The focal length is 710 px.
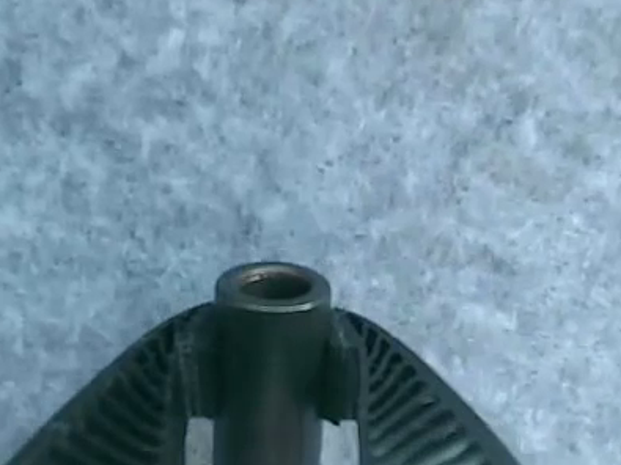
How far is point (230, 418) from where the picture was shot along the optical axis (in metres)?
0.115

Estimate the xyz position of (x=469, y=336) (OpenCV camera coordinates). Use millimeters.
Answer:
(30, 20, 132)

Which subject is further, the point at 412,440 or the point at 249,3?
the point at 249,3

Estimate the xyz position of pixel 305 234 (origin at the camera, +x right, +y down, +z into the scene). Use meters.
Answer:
(-0.001, 0.000, 0.131)

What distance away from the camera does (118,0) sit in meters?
0.129

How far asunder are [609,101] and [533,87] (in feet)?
0.048

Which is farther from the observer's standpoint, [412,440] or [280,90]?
[280,90]

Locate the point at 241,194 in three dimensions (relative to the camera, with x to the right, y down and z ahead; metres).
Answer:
(-0.013, -0.007, 0.130)

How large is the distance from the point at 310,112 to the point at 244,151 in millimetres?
14

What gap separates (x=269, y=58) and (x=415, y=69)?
27 millimetres

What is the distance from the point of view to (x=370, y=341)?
4.52 inches

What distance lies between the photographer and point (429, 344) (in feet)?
0.434

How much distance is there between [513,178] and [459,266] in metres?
0.019

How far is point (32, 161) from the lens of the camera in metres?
0.130

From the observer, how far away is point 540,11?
129 millimetres

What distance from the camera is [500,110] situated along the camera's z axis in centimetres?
13.0

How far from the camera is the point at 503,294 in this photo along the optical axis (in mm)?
132

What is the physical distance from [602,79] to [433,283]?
5.0 centimetres

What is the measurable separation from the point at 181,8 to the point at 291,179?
37 mm

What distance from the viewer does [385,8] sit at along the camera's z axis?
0.421ft

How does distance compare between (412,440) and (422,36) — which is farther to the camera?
(422,36)
